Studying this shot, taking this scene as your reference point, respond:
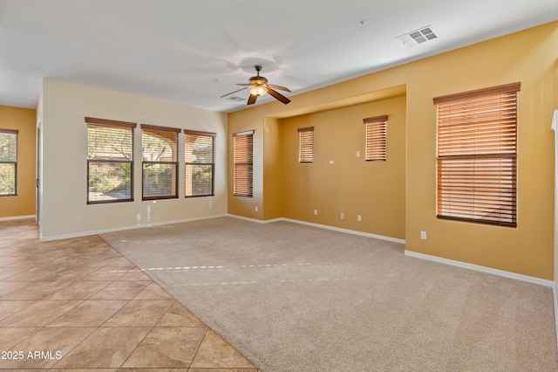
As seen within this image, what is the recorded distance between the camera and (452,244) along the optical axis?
3.96 metres

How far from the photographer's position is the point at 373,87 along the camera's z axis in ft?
16.0

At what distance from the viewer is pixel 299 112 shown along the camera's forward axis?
657 cm

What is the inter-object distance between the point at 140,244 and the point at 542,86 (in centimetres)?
615

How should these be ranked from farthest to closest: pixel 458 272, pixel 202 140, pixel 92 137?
pixel 202 140
pixel 92 137
pixel 458 272

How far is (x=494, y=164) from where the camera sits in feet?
12.0

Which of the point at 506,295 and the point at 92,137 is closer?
the point at 506,295

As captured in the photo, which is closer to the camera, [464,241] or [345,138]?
[464,241]

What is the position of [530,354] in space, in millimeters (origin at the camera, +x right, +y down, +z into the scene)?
(1789, 1200, 2018)

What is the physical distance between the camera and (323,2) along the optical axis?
291cm

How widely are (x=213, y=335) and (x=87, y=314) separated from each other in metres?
1.24

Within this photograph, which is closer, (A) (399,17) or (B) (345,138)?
(A) (399,17)

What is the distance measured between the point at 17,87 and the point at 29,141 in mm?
2230

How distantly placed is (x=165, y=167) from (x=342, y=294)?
5.45 m

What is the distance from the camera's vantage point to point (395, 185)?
5.35 meters

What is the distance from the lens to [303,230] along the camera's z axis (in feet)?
20.8

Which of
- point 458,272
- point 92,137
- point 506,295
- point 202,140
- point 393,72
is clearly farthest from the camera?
point 202,140

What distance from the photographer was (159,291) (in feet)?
10.2

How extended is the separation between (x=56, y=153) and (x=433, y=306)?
258 inches

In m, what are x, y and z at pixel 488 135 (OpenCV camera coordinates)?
(2.73, -0.65, 3.70)

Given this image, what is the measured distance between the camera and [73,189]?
5.59 metres

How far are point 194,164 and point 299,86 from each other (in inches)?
138

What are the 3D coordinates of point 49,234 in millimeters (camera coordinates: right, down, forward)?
(-4267, 899, 5270)
